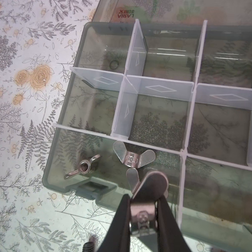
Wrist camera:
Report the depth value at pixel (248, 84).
It's 15.7 cm away.
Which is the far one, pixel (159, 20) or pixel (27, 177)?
Pixel (27, 177) is further.
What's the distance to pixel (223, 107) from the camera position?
Depth: 16.3 cm.
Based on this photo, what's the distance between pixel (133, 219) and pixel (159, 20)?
About 24.8 cm apart.
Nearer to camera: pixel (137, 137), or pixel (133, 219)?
pixel (133, 219)
